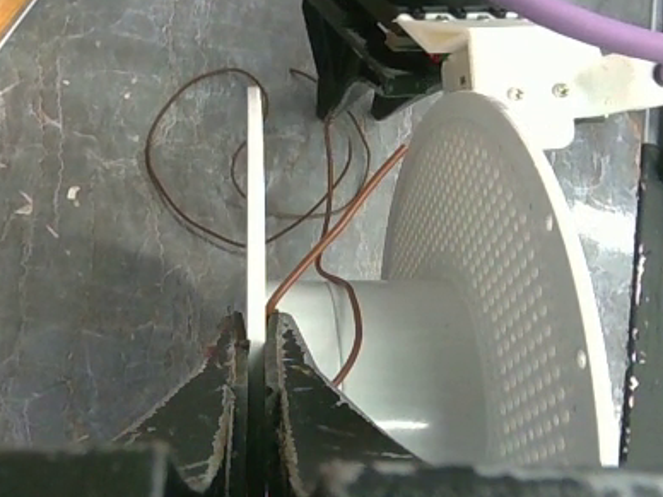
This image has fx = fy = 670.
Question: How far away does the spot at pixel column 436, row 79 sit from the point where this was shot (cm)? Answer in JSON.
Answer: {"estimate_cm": 29.7}

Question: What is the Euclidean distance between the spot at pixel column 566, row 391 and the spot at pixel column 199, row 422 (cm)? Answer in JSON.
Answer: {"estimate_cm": 8.2}

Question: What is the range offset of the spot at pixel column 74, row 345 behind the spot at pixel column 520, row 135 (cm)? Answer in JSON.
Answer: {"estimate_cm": 16.0}

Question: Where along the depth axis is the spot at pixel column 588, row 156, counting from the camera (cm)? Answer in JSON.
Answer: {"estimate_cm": 47.4}

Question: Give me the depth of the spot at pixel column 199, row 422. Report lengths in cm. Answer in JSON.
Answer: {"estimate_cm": 8.7}

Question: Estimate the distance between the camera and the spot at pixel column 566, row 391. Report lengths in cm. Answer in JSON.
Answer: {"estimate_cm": 13.8}

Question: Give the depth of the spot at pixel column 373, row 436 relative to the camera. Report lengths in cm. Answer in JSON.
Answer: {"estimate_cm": 8.5}

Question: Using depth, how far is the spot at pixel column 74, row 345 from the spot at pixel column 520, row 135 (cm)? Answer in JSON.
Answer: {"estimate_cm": 24.5}

